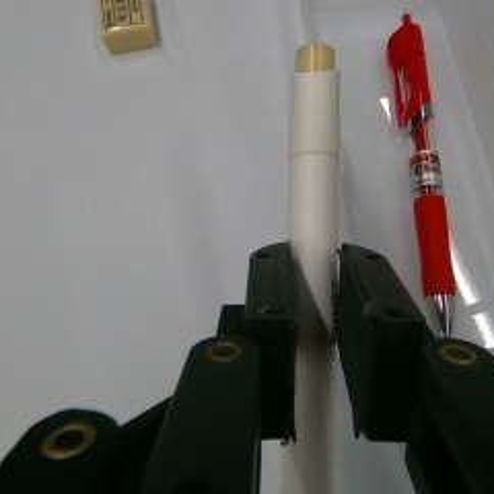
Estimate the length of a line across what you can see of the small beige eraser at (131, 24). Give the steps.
Actual size ≈ 2.3 cm
Opposite edges: (101, 27), (152, 23)
Apparent size = √((152 − 101)² + (27 − 23)²) = 51 px
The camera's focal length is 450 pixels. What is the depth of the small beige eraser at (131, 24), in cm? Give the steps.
Depth = focal length × actual size / apparent size = 450 × 2.3 / 51 = 20.3 cm
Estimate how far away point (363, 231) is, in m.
0.176
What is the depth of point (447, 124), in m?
0.192
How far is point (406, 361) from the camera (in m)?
0.072
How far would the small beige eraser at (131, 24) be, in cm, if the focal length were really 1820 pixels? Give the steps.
Depth = focal length × actual size / apparent size = 1820 × 2.3 / 51 = 82.1 cm
